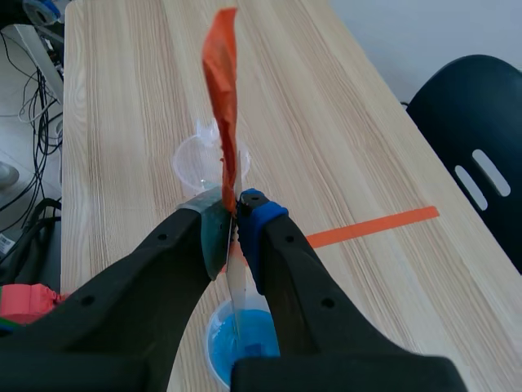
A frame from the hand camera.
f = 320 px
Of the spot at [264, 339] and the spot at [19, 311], the spot at [19, 311] is higher.
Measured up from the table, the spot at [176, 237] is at 332 mm.
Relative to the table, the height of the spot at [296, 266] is 342 mm.
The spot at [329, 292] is 348 mm above the table.
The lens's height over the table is 415 mm.
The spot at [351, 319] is 352 mm above the table.
